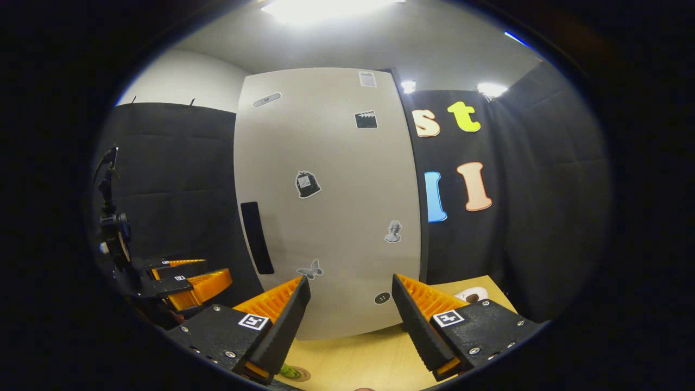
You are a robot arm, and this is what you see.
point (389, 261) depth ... 0.329 meters.
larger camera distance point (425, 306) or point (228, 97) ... Point (228, 97).
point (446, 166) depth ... 0.784 meters.
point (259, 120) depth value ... 0.259 meters.
